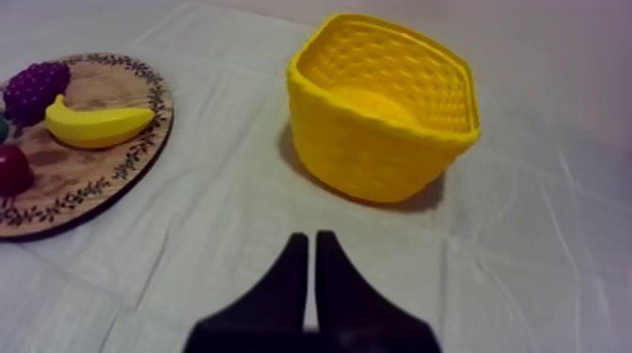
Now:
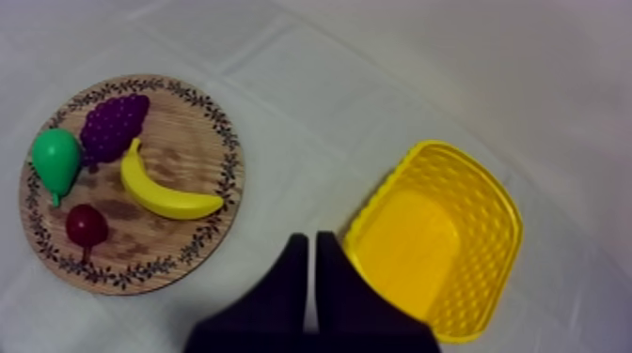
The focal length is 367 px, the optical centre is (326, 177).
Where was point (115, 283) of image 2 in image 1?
[41, 218]
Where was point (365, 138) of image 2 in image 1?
[285, 61]
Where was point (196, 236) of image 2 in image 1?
[129, 154]
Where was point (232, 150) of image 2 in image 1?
[157, 84]
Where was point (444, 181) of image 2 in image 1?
[373, 62]
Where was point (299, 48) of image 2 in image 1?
[205, 18]
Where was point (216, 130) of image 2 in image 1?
[138, 76]
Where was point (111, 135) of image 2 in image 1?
[34, 87]
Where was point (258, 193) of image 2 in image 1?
[190, 113]
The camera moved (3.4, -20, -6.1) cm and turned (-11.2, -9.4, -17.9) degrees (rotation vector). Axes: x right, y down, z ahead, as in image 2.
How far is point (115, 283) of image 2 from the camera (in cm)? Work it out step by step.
In image 1: (41, 218)
Lens distortion: too large to triangulate
Estimated depth ≈ 33.7 cm
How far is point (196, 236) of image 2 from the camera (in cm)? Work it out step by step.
In image 1: (129, 154)
Lens distortion: too large to triangulate
Estimated depth ≈ 38.9 cm
